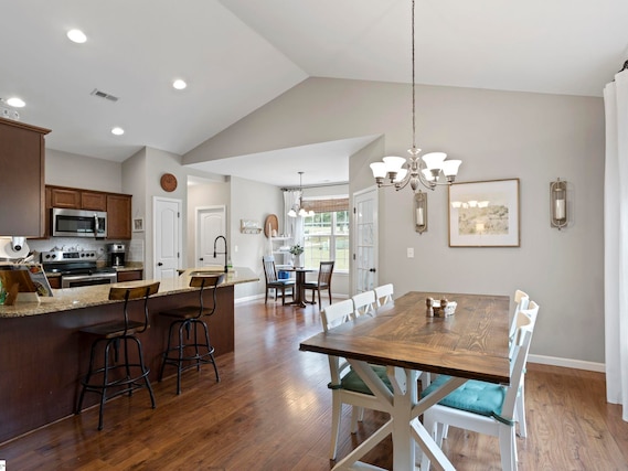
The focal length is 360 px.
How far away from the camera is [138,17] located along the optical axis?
3490 mm

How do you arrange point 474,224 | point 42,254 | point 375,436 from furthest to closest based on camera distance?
point 42,254
point 474,224
point 375,436

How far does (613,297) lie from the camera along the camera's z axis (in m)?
2.72

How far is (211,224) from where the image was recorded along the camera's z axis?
7.48 metres

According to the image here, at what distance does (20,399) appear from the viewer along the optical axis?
2446 millimetres

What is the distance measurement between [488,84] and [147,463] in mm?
4246

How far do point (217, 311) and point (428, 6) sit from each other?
3.47m

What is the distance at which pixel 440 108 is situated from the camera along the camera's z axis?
398 centimetres

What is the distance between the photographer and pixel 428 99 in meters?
4.03

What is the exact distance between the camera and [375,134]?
442 cm

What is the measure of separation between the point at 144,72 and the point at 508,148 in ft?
13.5

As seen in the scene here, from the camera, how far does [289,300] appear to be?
7492 mm

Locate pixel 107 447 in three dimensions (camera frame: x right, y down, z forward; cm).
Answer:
(-127, 130, 225)

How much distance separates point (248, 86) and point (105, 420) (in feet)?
13.4

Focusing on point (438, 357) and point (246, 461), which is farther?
point (246, 461)

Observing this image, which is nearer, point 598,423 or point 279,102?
point 598,423

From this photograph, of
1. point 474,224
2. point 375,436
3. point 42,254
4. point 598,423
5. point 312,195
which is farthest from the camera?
point 312,195

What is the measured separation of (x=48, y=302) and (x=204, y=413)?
1346 millimetres

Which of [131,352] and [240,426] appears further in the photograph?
[131,352]

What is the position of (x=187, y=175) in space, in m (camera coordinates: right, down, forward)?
(-2.23, -1.05, 6.40)

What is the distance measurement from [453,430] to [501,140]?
285 centimetres

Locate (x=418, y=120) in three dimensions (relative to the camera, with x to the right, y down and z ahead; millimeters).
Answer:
(1219, -1330, 4102)

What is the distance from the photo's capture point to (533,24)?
2476 millimetres
